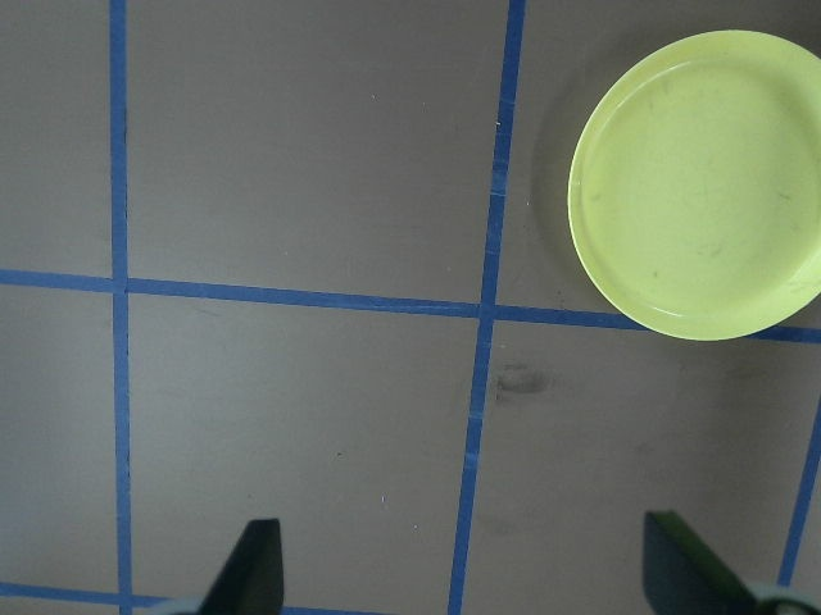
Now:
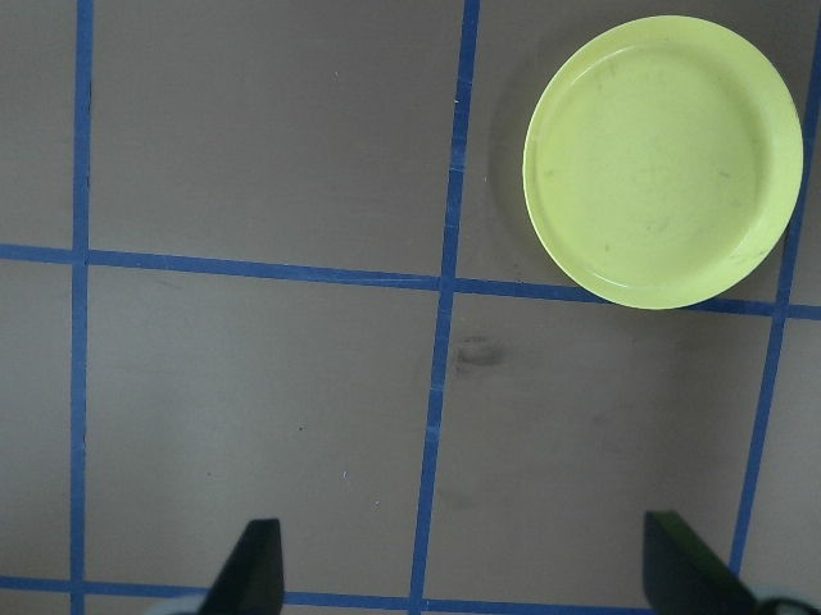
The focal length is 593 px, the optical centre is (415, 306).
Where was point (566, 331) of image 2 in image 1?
[610, 359]
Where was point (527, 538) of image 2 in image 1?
[567, 564]
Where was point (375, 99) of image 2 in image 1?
[413, 122]
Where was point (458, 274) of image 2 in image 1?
[498, 301]
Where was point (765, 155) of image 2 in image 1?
out of view
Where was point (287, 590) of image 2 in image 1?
[327, 608]
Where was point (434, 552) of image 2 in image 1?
[472, 576]
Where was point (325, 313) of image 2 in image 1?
[362, 340]
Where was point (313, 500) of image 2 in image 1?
[352, 523]
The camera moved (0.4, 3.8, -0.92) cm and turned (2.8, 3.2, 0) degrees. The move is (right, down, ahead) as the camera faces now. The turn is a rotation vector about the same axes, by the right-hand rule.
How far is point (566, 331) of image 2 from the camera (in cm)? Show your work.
Match in image 1: (610, 359)
Lens distortion: small
Corrected for the turn = (610, 359) rotated by (-2.8, -3.2, 0) degrees = (575, 387)
Parallax in y = 387 − 331 = 56 px
Pixels from centre = 387 − 306 = 81 px
Depth = (focal length × move down − pixels from centre × move ahead) / parallax = (593 × 3.8 − 81 × (-0.92)) / 56 = (2253.4 − (-74.52)) / 56 = 2327.92 / 56 = 41.6 cm
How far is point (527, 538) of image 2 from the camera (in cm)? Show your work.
Match in image 1: (567, 564)
Lens distortion: small
Corrected for the turn = (567, 564) rotated by (-2.8, -3.2, 0) degrees = (535, 596)
Parallax in y = 596 − 538 = 58 px
Pixels from centre = 596 − 306 = 290 px
Depth = (focal length × move down − pixels from centre × move ahead) / parallax = (593 × 3.8 − 290 × (-0.92)) / 58 = (2253.4 − (-266.8)) / 58 = 2520.2 / 58 = 43.5 cm
